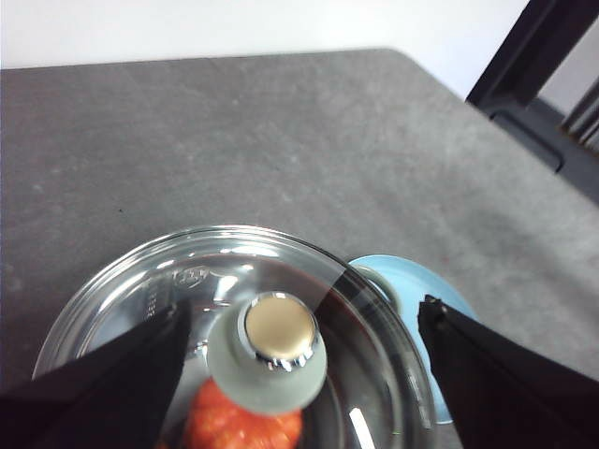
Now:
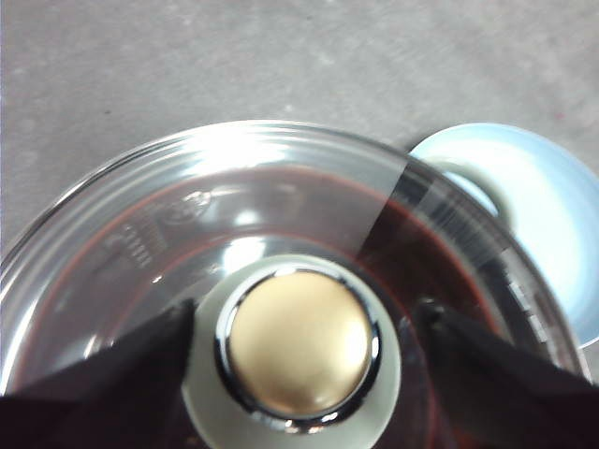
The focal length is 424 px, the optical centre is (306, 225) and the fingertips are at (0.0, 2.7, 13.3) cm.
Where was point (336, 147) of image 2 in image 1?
[298, 250]
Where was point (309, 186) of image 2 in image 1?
[276, 272]
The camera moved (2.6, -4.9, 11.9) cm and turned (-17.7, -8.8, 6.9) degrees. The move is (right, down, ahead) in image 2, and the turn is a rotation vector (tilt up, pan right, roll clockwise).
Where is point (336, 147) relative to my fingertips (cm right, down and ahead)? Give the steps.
Match in image 1: (298, 250)
Lens distortion: small
Without the rotation = (298, 250) rotated by (17.7, 8.8, -6.9) degrees = (360, 113)
Parallax in y = 113 - 147 = -34 px
Pixels from centre = 113 - 225 = -112 px
Depth = (focal length · move down - pixels from centre · move ahead) / parallax = (424 · (-4.9) - (-112) · 11.9) / (-34) = (-2077.6 - (-1332.8)) / (-34) = -744.8 / (-34) = 21.9 cm
Right of the camera = (x - centre x) · depth / focal length = (336 - 306) · 21.9 / 424 = 1.5 cm
Down from the camera = (y - centre y) · depth / focal length = (147 - 225) · 21.9 / 424 = -4.0 cm
Offset = (right, down, depth) - fingertips = (1.5, -4.0, 21.9) - (0.0, 2.7, 13.3) = (1.5, -6.7, 8.6) cm
Is that point where the fingertips would close? no
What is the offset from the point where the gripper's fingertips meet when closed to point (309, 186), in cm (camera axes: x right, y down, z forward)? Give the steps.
Match in image 1: (276, 272)
Lens distortion: small
Without the rotation = (276, 272) rotated by (17.7, 8.8, -6.9) degrees = (340, 139)
Parallax in y = 139 - 186 = -47 px
Pixels from centre = 139 - 225 = -86 px
Depth = (focal length · move down - pixels from centre · move ahead) / parallax = (424 · (-4.9) - (-86) · 11.9) / (-47) = (-2077.6 - (-1023.4)) / (-47) = -1054.2 / (-47) = 22.4 cm
Right of the camera = (x - centre x) · depth / focal length = (309 - 306) · 22.4 / 424 = 0.2 cm
Down from the camera = (y - centre y) · depth / focal length = (186 - 225) · 22.4 / 424 = -2.1 cm
Offset = (right, down, depth) - fingertips = (0.2, -2.1, 22.4) - (0.0, 2.7, 13.3) = (0.2, -4.8, 9.1) cm
Is that point where the fingertips would close? no
